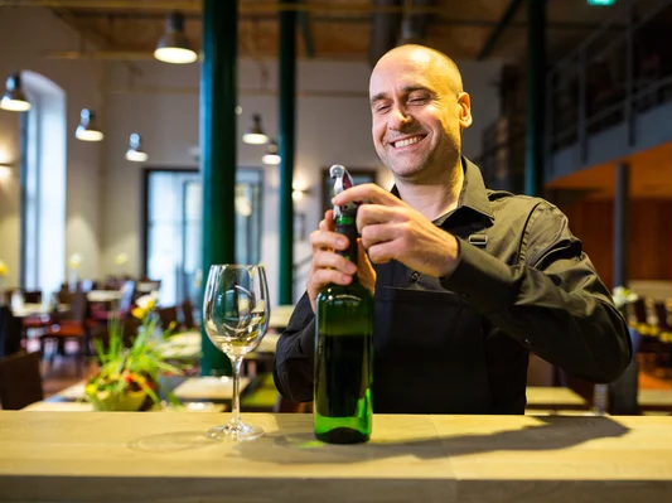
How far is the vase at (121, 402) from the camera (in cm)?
252.1
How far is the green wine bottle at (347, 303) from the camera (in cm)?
96.0
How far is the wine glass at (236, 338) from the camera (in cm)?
106.6
